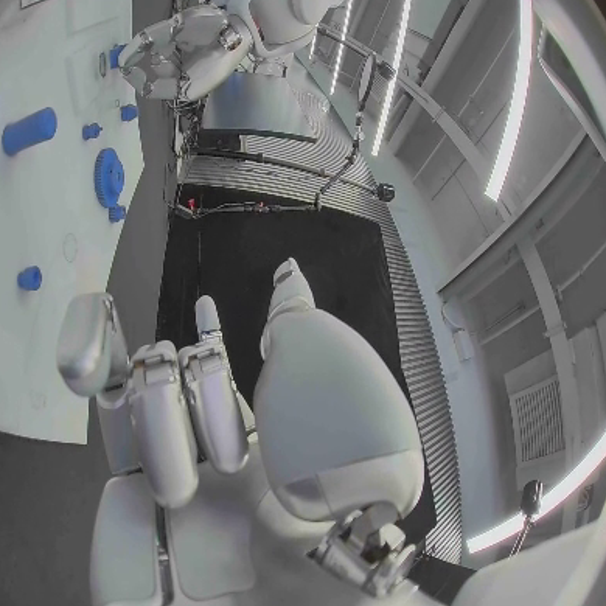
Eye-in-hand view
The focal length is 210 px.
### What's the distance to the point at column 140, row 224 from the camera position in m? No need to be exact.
Roughly 0.34m.

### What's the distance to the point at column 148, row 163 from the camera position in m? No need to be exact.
Roughly 0.34m.

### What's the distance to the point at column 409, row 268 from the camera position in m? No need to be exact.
Roughly 1.73m.

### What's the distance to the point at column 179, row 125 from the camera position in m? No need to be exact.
Roughly 0.56m.

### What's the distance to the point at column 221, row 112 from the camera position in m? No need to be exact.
Roughly 0.55m.

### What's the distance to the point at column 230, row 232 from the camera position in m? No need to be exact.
Roughly 1.04m.

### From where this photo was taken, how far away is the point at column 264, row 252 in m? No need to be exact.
It's roughly 1.07m from the lens.

